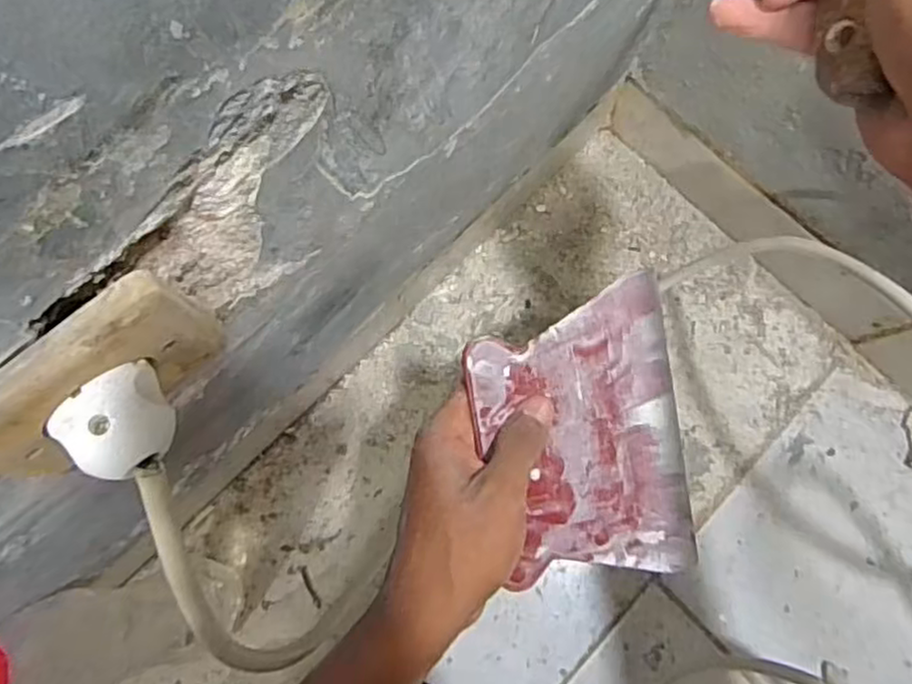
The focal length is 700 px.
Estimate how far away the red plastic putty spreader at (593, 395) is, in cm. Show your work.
Edge pixels: (623, 277), (668, 574)
Actual span ≈ 16.8 cm
Apparent span = √((668 − 623)² + (574 − 277)²) = 300 px
Depth = focal length × actual span / apparent span = 700 × 16.8 / 300 = 39.2 cm
